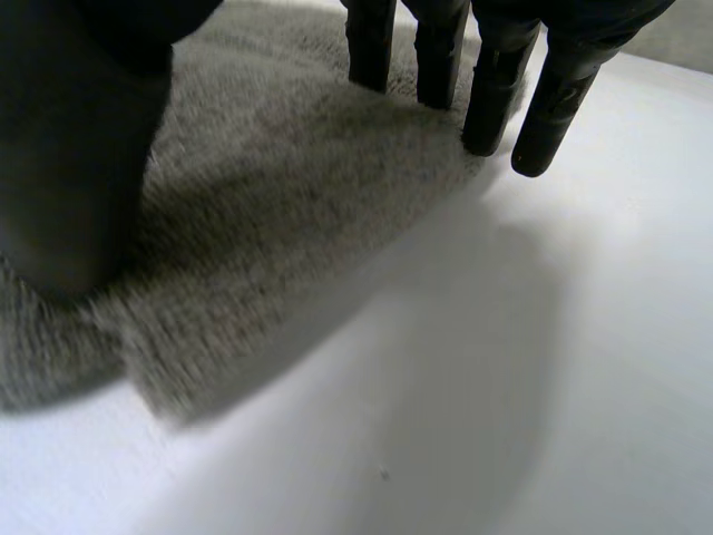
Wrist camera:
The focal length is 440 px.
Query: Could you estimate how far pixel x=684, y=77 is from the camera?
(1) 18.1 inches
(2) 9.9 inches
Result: 1
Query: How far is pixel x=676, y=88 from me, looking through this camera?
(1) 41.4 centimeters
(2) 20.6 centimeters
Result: 1
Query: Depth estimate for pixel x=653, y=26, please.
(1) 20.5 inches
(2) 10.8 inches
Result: 1
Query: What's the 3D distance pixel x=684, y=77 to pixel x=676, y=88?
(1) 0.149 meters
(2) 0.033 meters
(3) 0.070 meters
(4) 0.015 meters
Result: 3
